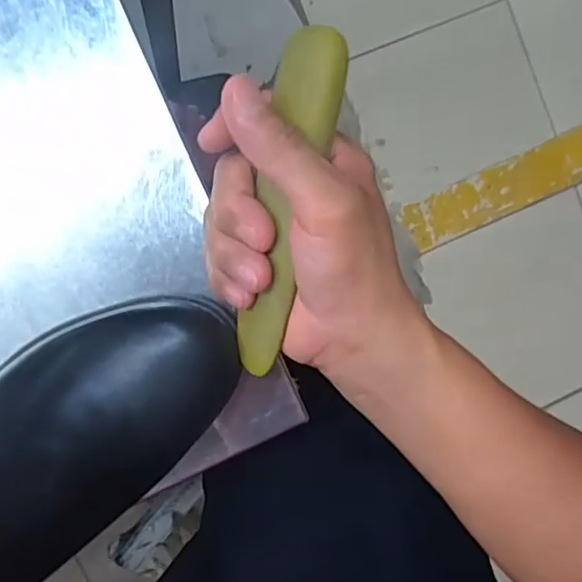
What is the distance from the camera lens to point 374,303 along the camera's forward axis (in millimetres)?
245

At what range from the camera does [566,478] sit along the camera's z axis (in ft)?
0.93

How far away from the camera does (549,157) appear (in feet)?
3.79

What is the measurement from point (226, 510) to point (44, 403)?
0.23 metres

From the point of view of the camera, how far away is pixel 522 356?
3.964ft

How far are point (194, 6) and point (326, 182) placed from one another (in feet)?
3.17

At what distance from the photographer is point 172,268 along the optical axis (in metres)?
0.31

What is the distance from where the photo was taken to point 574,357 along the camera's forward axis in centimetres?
121.7

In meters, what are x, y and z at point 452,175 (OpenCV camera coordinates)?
(0.323, -0.232, 1.135)

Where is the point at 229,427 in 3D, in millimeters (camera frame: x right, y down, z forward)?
(-35, 77, 322)

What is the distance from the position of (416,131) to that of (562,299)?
468 millimetres

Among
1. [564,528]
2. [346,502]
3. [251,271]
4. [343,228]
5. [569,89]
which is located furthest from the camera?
[569,89]

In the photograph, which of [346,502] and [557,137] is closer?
[346,502]

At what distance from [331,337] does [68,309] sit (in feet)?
0.47

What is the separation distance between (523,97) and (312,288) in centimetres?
109.2

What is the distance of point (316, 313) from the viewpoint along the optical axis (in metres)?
0.25

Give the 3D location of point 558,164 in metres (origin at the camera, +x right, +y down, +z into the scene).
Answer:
(0.546, -0.257, 1.158)

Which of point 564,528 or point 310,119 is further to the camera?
point 564,528

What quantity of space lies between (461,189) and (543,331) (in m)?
0.35

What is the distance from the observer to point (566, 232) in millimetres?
1162

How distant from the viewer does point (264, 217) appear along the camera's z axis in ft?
0.83

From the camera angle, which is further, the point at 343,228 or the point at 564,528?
the point at 564,528

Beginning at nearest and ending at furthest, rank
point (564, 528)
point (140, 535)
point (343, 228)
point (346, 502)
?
point (343, 228), point (564, 528), point (346, 502), point (140, 535)
